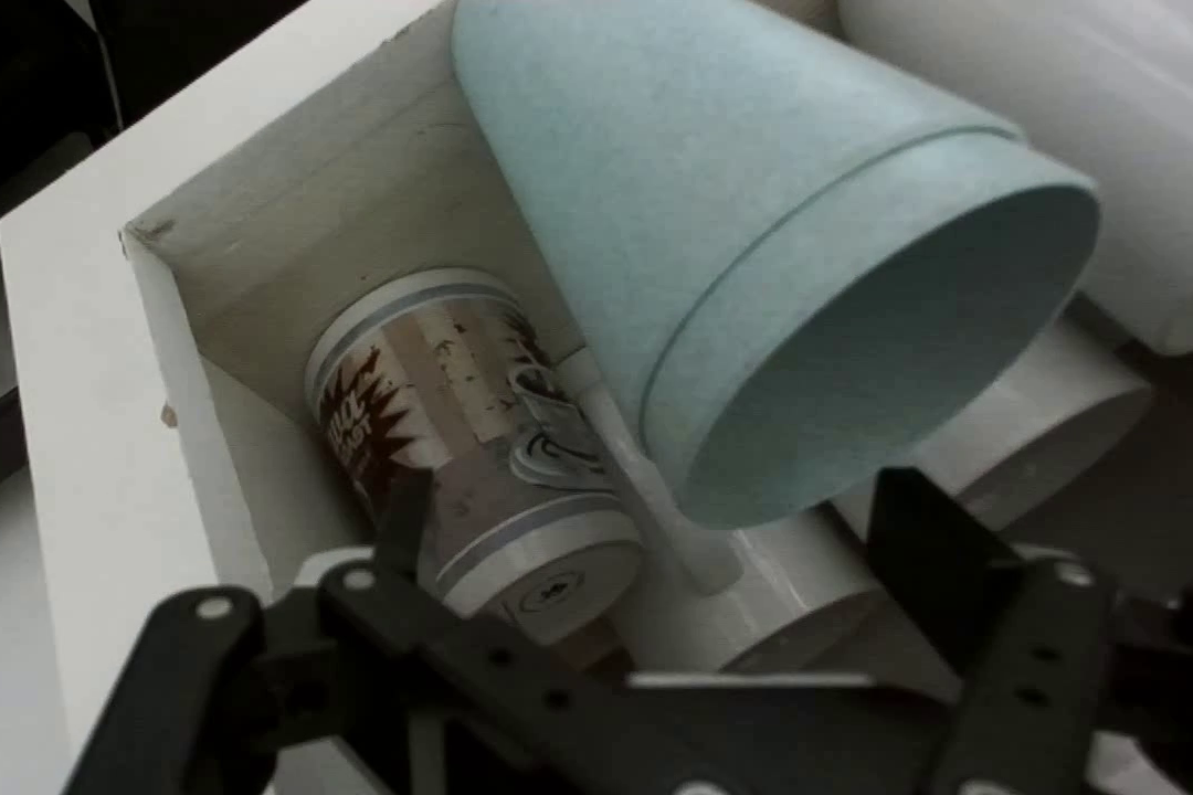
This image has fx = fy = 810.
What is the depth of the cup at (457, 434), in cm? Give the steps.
Physical span ≈ 13.2 cm
Endpoints: (376, 291), (570, 631)
Apparent span = sqrt((570 - 376)^2 + (631 - 291)^2) = 391 px
Depth = focal length * physical span / apparent span = 810 * 13.2 / 391 = 27.3 cm
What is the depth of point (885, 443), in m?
0.181
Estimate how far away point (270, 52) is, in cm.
22.9
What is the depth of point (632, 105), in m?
0.155
